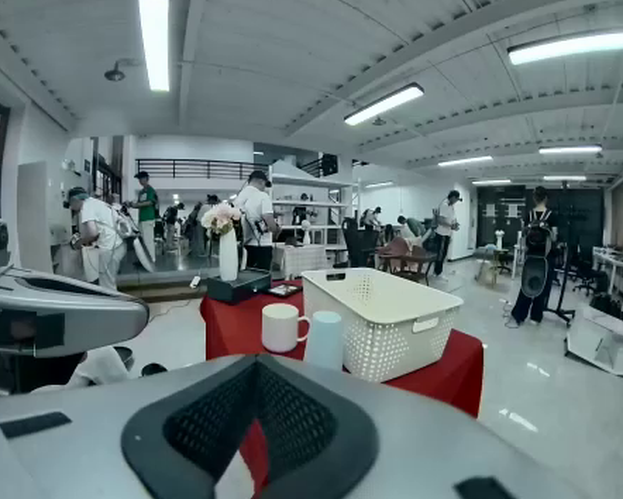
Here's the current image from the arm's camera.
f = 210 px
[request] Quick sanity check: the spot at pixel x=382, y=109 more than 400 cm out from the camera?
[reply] no
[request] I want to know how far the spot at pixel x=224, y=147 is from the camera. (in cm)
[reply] 427 cm
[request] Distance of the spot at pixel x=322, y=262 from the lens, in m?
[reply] 2.88 m
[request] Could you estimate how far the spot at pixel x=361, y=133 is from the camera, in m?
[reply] 4.02 m
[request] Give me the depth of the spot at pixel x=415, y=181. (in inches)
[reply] 214 in
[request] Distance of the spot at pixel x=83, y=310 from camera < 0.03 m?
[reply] no
